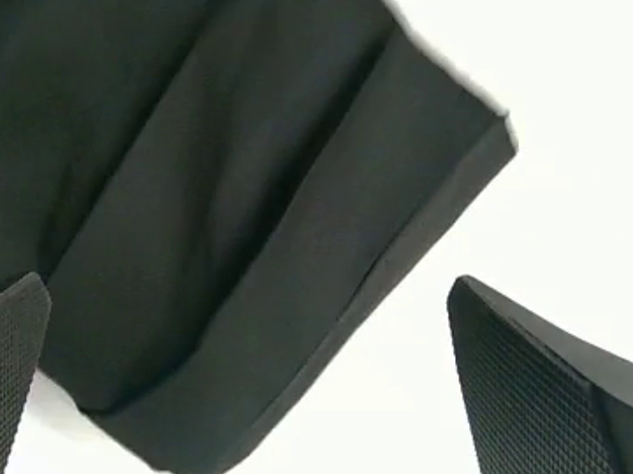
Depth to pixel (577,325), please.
0.36 m
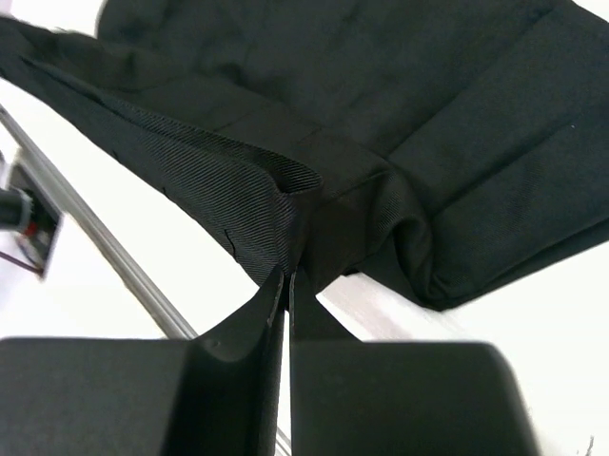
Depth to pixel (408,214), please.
0.22 m
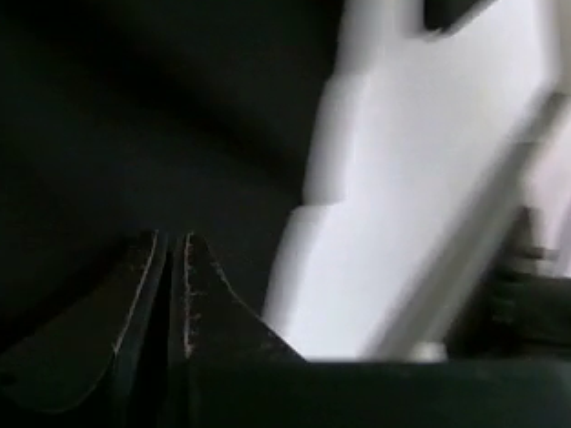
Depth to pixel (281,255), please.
0.27 m
